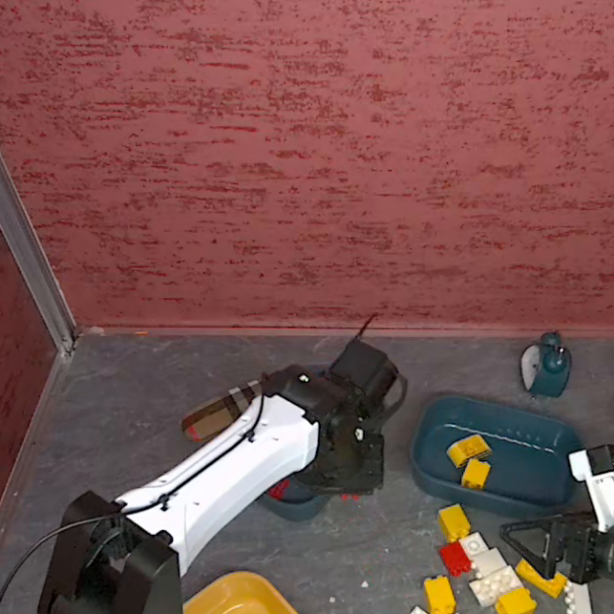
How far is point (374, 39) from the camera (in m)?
0.88
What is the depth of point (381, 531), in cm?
100.0
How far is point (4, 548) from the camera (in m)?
0.99
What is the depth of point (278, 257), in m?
1.15
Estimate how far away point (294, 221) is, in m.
1.10
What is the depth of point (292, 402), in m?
0.62
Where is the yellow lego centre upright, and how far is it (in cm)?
(439, 596), 90.7 cm
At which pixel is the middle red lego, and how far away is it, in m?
(454, 556), 0.964 m
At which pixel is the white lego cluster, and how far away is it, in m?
(494, 576), 0.941 m
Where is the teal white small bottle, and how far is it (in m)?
(545, 366), 1.103 m
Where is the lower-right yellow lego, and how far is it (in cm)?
(517, 605), 89.9 cm
